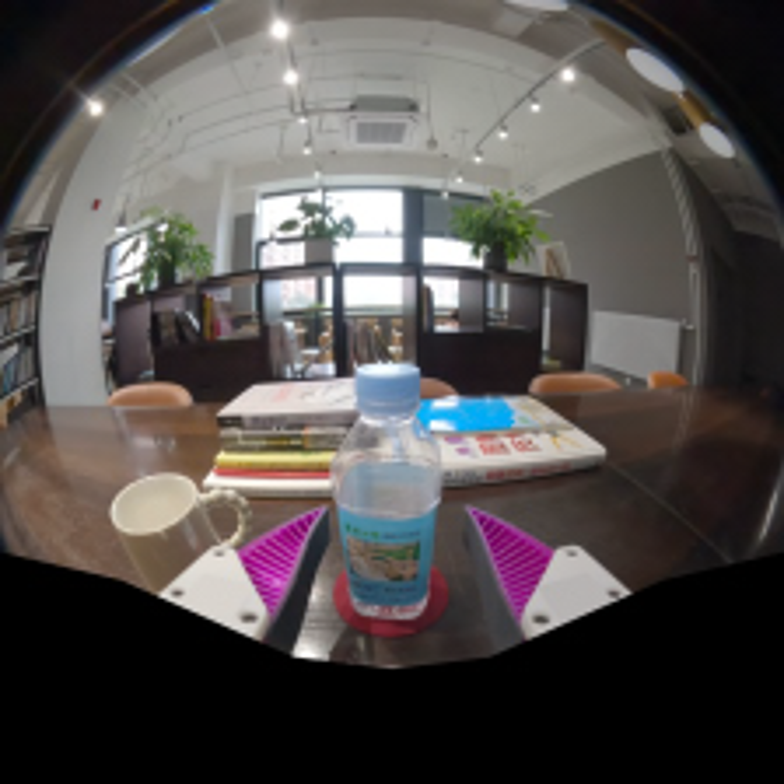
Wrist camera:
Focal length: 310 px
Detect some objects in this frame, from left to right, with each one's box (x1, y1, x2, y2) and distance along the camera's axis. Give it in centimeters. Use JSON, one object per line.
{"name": "orange chair", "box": [108, 382, 192, 406], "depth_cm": 71.4}
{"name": "dark wooden bookshelf", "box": [116, 262, 588, 402], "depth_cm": 153.9}
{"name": "green potted plant", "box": [140, 206, 214, 290], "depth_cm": 125.6}
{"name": "book", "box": [203, 469, 332, 497], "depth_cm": 32.1}
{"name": "book", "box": [214, 452, 336, 472], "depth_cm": 34.3}
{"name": "book", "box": [217, 378, 357, 430], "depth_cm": 41.7}
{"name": "book", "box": [220, 427, 350, 452], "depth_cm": 35.7}
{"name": "green potted plant", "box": [276, 200, 357, 262], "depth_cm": 146.6}
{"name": "clear plastic water bottle", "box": [332, 364, 441, 620], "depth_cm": 14.0}
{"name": "red round coaster", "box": [332, 567, 448, 637], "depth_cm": 19.4}
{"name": "book", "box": [416, 396, 570, 434], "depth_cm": 50.5}
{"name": "orange chair", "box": [420, 378, 458, 399], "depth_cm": 75.3}
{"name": "book", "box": [438, 427, 606, 486], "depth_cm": 35.9}
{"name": "green potted plant", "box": [452, 189, 550, 270], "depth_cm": 146.4}
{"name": "orange chair", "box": [528, 371, 620, 396], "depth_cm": 83.4}
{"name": "white radiator", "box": [588, 312, 682, 378], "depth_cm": 282.4}

